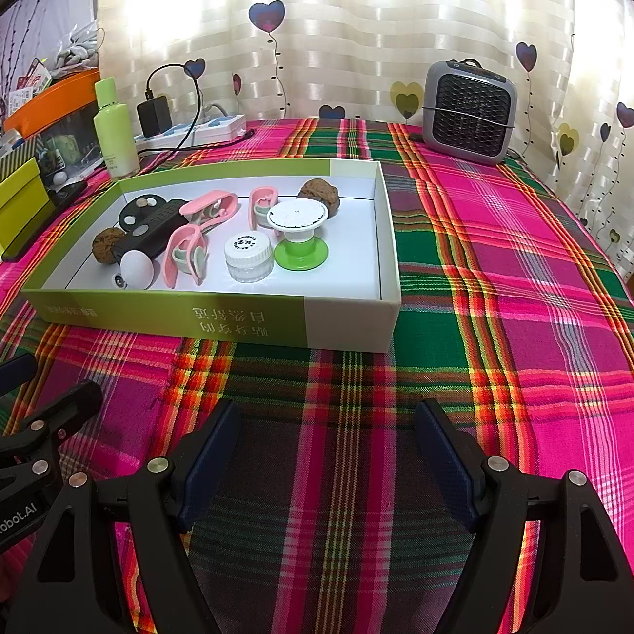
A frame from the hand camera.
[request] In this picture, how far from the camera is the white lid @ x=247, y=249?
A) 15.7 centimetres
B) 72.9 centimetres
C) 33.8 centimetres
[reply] A
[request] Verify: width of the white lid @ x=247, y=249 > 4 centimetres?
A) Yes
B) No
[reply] B
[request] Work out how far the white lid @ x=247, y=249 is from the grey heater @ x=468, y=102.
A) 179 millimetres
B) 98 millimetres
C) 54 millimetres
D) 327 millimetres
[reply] D
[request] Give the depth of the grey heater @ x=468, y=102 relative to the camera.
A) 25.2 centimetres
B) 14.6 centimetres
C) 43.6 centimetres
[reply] A
